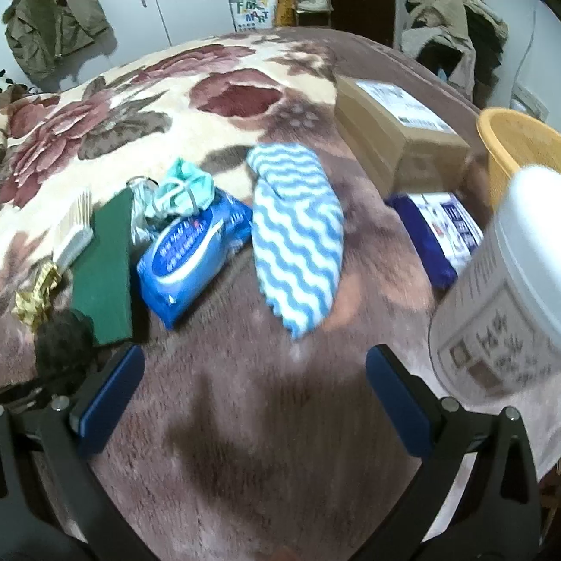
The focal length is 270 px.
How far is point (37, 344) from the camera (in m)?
0.17
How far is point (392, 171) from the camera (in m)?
0.21
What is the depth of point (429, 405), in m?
0.06
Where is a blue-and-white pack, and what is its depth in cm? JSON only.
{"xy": [193, 248], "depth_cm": 19.7}
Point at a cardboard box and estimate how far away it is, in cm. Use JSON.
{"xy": [402, 145], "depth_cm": 18.2}
